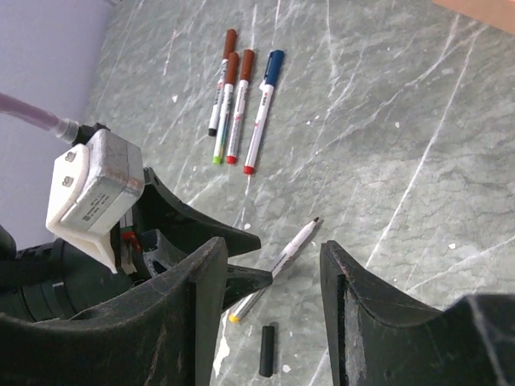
Q1. What is the current distance between the fingertips and the blue-capped pen at <274, 61>?
A1. Approximately 30.6 cm.

Q2. How far off is the white-grey pen at <290, 250> from the hand's fingertips?
A2. Approximately 19.0 cm.

